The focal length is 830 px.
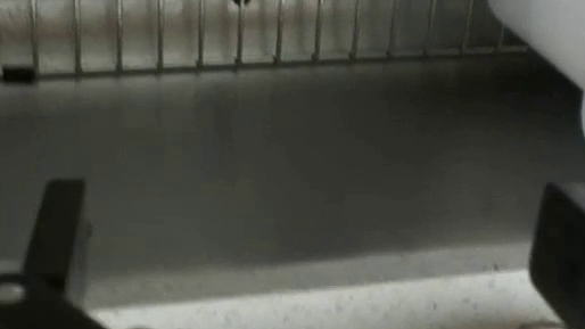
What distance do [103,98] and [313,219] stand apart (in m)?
0.176

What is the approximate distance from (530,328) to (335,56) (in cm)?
23.5

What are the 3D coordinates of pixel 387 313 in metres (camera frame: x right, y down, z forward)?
(0.042, 0.069, 0.405)

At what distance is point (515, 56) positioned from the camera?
625 millimetres

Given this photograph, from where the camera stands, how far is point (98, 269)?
383 mm

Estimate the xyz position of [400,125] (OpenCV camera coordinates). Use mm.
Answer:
(67, -25, 550)

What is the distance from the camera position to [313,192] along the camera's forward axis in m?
0.468

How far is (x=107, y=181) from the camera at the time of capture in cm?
45.8

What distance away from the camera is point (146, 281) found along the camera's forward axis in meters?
0.376

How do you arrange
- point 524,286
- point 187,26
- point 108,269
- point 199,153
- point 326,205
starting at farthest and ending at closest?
point 187,26
point 199,153
point 326,205
point 524,286
point 108,269

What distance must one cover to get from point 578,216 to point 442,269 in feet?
0.855

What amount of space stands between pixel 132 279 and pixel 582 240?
257 millimetres

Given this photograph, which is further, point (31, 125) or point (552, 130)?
point (552, 130)

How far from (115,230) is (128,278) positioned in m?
0.045

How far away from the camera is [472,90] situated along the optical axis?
604 mm

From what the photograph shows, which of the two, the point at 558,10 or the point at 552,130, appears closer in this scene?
the point at 558,10

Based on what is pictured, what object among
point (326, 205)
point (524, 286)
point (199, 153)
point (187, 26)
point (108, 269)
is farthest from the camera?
point (187, 26)

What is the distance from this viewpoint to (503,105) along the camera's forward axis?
0.589 m

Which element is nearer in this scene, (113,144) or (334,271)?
(334,271)

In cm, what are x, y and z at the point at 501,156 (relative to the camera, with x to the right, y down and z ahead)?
(12.2, -0.5, 52.5)

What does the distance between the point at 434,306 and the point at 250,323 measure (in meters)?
0.088

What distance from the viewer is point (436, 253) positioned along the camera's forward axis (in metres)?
0.423

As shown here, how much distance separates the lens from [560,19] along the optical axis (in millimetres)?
480
